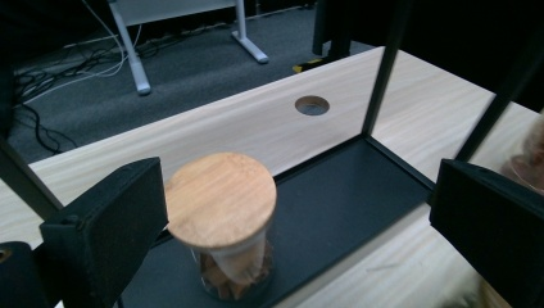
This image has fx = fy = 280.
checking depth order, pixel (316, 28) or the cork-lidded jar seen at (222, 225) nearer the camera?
the cork-lidded jar seen at (222, 225)
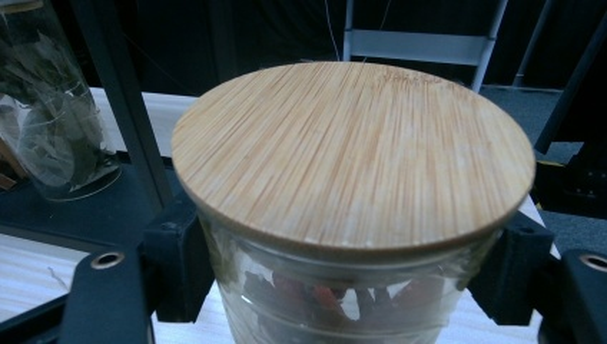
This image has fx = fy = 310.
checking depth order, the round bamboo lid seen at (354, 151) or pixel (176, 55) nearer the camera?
the round bamboo lid seen at (354, 151)
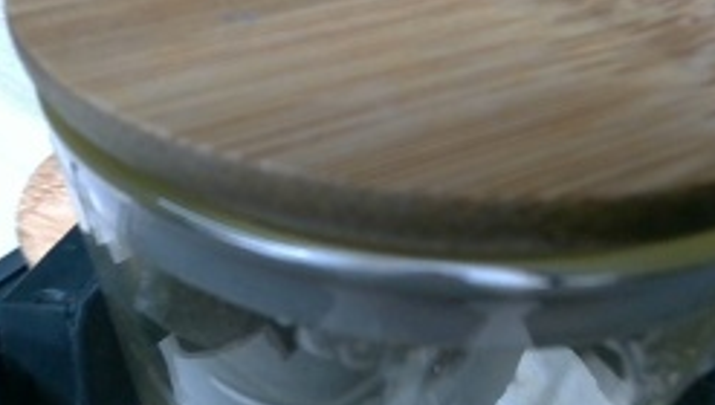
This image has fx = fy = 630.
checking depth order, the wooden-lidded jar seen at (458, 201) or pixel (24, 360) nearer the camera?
the wooden-lidded jar seen at (458, 201)
